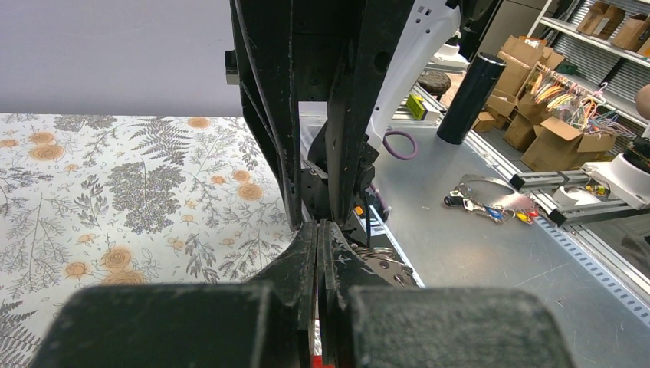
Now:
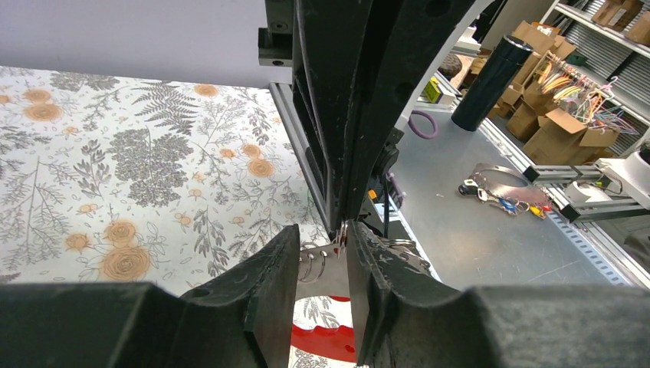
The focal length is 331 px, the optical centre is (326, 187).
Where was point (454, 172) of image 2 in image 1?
[441, 185]
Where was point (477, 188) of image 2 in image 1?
[463, 198]
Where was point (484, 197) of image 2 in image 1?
[469, 207]
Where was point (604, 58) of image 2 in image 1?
[594, 65]
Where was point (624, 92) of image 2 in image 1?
[617, 96]
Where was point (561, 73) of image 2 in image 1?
[552, 83]
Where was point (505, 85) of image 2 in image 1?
[484, 98]
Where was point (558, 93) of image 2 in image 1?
[551, 102]
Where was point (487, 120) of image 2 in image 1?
[472, 133]
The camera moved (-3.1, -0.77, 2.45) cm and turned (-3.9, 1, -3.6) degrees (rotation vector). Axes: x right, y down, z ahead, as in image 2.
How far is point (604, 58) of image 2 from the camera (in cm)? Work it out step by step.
Match in image 1: (594, 65)
Lens distortion: small
With the camera's turn undone = (594, 65) rotated by (3.9, -1, 3.6) degrees = (599, 58)
Shift in x = 599 - 604 = -5 px, too small to triangulate
Estimated depth ≈ 321.8 cm
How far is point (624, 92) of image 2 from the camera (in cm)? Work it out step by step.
Match in image 1: (617, 96)
Lens distortion: small
With the camera's turn undone = (617, 96) rotated by (3.9, -1, 3.6) degrees = (618, 91)
Shift in x = 618 - 624 = -6 px, too small to triangulate
Estimated depth ≈ 305.8 cm
